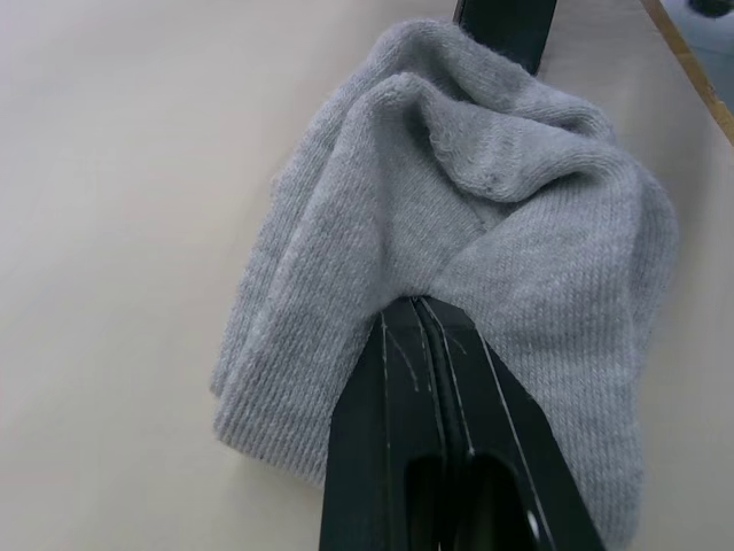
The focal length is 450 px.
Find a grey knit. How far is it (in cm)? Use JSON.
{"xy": [450, 178], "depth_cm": 10.3}
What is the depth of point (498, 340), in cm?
8.5
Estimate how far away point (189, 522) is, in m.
0.081
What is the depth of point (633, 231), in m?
0.083
